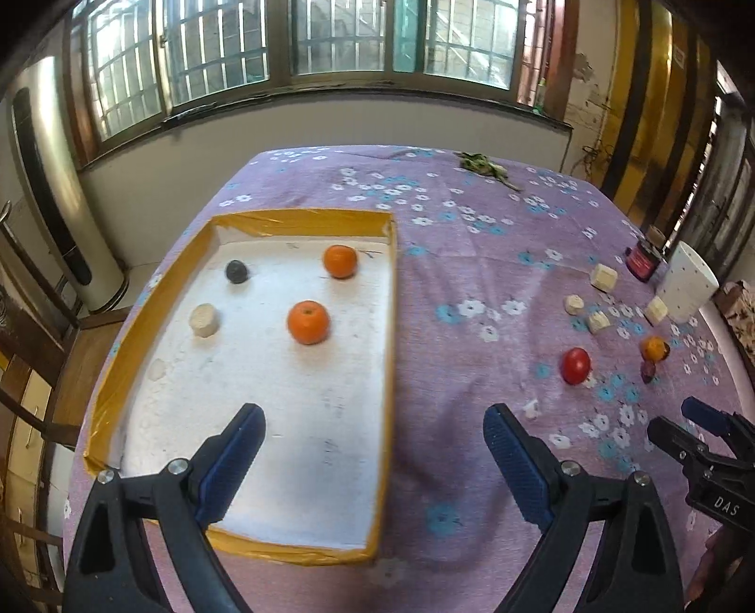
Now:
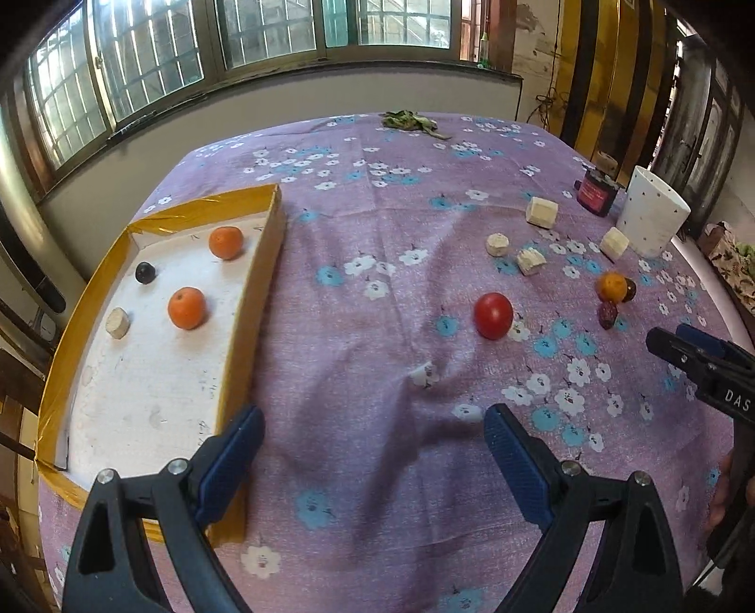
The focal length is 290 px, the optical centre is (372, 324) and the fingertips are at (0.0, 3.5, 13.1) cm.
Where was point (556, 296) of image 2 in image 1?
[613, 353]
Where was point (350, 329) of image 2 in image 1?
[470, 365]
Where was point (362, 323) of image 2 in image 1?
[479, 361]
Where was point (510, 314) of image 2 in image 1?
[589, 366]
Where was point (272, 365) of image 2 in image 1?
[404, 390]
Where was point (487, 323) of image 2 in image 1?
[572, 372]
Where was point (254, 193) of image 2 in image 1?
[366, 216]
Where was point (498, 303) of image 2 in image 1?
[581, 357]
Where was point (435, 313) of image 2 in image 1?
[535, 359]
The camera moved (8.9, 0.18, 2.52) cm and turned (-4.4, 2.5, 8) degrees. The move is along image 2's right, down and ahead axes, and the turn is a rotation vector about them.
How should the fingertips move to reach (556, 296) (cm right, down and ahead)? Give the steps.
In image 1: (613, 353)
Lens distortion: too large to triangulate
Estimated depth ≈ 22.2 cm
Right of the camera ≈ 16.5 cm
Down from the camera ≈ -2.5 cm
From the fingertips = (right, down, depth) - fingertips = (16.5, -2.5, 22.2) - (0.0, 3.5, 13.1) = (16.5, -6.0, 9.1) cm
Between the fingers? no
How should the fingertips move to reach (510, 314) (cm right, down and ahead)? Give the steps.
In image 1: (589, 366)
Lens distortion: too large to triangulate
Estimated depth ≈ 18.7 cm
Right of the camera ≈ 9.7 cm
Down from the camera ≈ -0.7 cm
From the fingertips = (right, down, depth) - fingertips = (9.7, -0.7, 18.7) - (0.0, 3.5, 13.1) = (9.7, -4.2, 5.6) cm
Between the fingers? no
